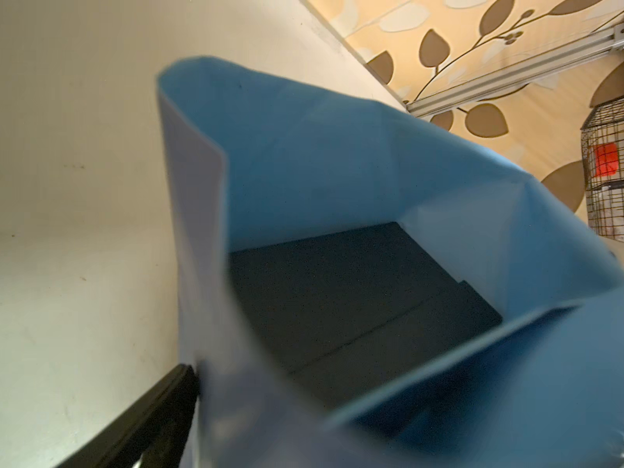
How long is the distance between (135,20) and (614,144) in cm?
64.0

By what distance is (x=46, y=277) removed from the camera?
0.143 metres

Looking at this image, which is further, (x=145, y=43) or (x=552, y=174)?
(x=552, y=174)

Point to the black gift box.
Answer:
(346, 299)

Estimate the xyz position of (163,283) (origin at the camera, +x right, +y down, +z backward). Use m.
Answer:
(-0.101, 0.032, -0.184)

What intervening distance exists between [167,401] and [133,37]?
21.4 centimetres

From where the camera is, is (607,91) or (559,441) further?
(607,91)

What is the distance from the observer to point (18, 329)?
134 millimetres

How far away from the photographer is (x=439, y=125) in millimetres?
663

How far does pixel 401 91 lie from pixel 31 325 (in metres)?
0.685

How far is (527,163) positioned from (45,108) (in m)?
0.739

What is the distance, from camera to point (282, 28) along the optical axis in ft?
0.981

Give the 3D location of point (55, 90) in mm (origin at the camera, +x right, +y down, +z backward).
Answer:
(-141, -74, -150)

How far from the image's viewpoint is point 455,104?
0.627m

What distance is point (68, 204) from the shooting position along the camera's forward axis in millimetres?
151

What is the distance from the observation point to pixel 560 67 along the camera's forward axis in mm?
505

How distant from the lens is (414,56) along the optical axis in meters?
0.493

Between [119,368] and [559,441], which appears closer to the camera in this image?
[559,441]
